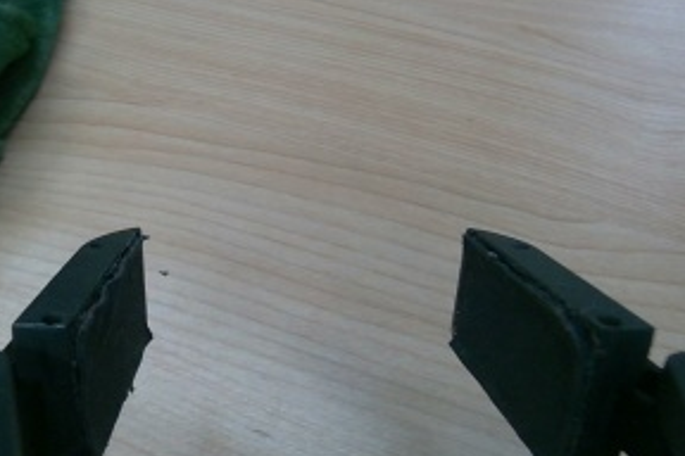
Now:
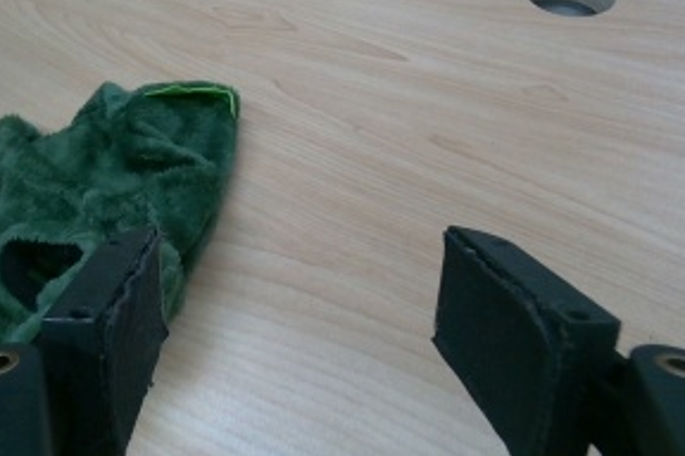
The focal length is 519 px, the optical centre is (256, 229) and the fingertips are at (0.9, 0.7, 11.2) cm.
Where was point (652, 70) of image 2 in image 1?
out of view
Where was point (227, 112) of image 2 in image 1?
out of view
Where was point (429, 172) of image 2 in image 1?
[262, 14]
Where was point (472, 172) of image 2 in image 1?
[304, 9]
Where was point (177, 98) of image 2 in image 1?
out of view
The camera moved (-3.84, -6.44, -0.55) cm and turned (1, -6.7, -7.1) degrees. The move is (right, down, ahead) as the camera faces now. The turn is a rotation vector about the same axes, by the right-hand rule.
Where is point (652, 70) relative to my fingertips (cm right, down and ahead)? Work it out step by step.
Same point in image 1: out of view, so can't triangulate
Depth ≈ 26.6 cm
Right of the camera ≈ 20.6 cm
Down from the camera ≈ -8.3 cm
Offset = (right, down, depth) - fingertips = (20.6, -8.3, 26.6) - (0.9, 0.7, 11.2) = (19.7, -9.0, 15.4) cm
Between the fingers? no
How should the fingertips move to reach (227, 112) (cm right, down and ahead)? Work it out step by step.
Same point in image 1: out of view, so can't triangulate
Depth ≈ 24.8 cm
Right of the camera = (x - centre x) × depth / focal length = (227 - 256) × 24.8 / 519 = -1.4 cm
Down from the camera = (y - centre y) × depth / focal length = (112 - 229) × 24.8 / 519 = -5.6 cm
Offset = (right, down, depth) - fingertips = (-1.4, -5.6, 24.8) - (0.9, 0.7, 11.2) = (-2.3, -6.3, 13.6) cm
Between the fingers? no
